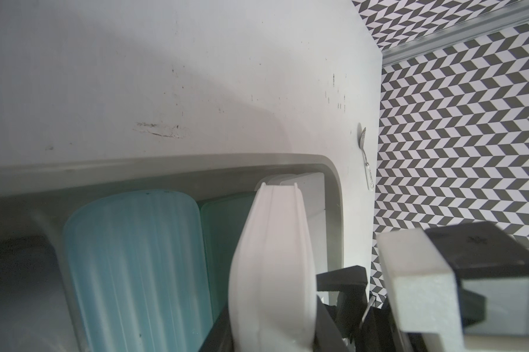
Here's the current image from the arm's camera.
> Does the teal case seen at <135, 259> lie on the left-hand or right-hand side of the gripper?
Left
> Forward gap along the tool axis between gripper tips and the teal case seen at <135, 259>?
0.026 m
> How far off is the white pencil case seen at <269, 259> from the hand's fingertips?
0.033 m
